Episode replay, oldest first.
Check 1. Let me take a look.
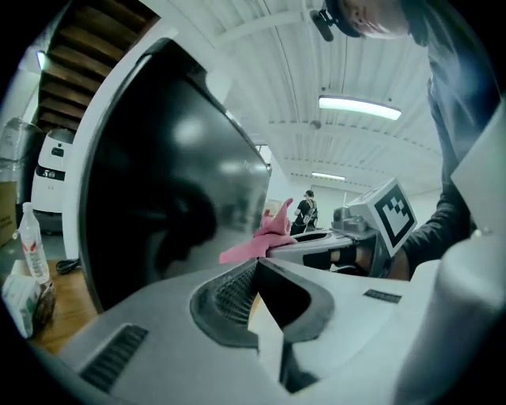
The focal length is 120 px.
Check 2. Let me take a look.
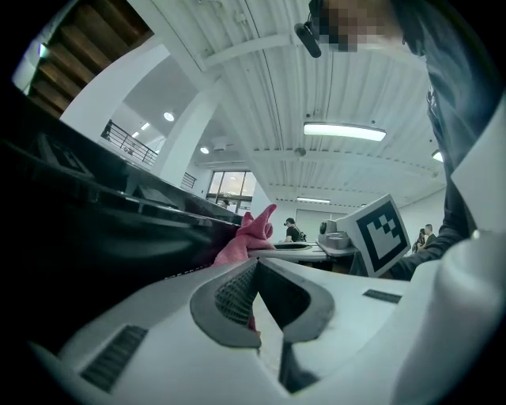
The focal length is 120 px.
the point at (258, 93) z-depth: 1.3 meters.
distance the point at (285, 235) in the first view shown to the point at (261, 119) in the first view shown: 2.5 meters.
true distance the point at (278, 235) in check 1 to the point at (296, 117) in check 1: 2.7 meters.
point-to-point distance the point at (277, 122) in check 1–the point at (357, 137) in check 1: 1.7 meters.
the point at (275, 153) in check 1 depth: 3.3 meters.
